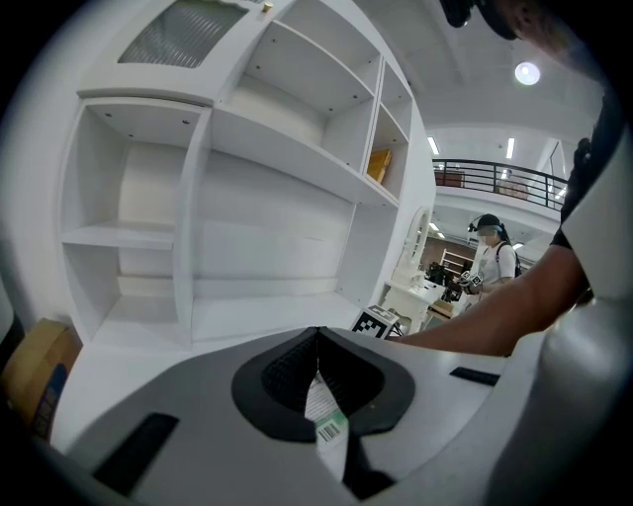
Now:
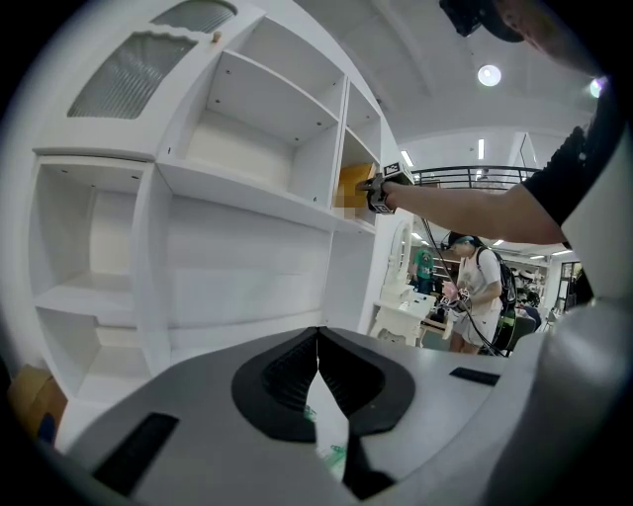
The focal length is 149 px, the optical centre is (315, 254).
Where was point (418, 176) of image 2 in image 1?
[443, 165]
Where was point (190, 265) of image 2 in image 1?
[221, 218]
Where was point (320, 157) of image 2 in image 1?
[355, 128]
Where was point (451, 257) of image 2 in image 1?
[465, 253]
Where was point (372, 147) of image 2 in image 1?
[403, 126]
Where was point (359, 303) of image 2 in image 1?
[375, 274]
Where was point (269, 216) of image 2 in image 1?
[299, 180]
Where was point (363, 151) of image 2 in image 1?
[394, 128]
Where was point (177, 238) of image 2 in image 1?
[211, 192]
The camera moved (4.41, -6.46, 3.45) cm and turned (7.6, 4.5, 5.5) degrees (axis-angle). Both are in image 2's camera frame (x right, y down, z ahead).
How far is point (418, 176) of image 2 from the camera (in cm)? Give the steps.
In image 1: (443, 165)
Lens distortion: too large to triangulate
Estimated depth ≈ 351.0 cm
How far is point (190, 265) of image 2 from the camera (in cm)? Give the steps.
In image 1: (221, 218)
Lens distortion: too large to triangulate
Estimated depth ≈ 39.5 cm
